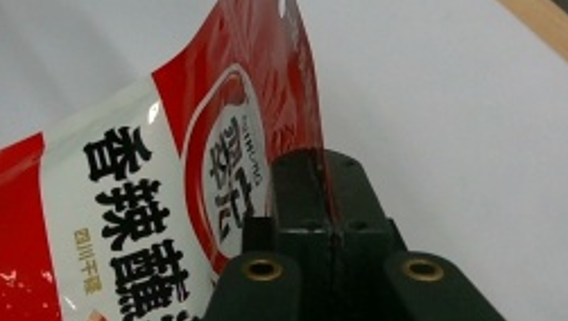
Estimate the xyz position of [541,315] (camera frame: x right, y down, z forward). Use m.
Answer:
(0.137, 0.083, 0.265)

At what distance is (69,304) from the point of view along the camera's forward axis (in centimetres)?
19.5

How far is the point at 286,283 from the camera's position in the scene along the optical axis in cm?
7.0

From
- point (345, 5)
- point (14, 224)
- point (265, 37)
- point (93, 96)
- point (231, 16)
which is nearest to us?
point (265, 37)

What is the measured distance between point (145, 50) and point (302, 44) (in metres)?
0.194

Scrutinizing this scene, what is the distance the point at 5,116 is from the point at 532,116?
1.073 feet

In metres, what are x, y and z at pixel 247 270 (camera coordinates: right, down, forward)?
(-0.006, 0.017, 0.075)

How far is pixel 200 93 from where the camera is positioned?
8.05 inches

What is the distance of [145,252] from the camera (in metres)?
0.202

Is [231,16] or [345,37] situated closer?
[231,16]

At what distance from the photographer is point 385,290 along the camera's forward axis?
73 mm

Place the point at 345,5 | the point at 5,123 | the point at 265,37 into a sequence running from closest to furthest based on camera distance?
the point at 265,37
the point at 5,123
the point at 345,5

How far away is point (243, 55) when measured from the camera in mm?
177

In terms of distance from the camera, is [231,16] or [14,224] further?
[14,224]

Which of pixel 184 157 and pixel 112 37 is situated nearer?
pixel 184 157

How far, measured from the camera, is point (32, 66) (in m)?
0.268

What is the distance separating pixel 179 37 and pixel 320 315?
0.827 ft

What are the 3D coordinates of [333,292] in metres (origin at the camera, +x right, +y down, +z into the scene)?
(0.008, 0.022, 0.084)

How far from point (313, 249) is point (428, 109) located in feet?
0.845

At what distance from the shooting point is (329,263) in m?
0.084

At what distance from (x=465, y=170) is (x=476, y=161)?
0.012 m

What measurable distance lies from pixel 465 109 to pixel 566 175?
7.6 centimetres

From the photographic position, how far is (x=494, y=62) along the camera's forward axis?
359mm
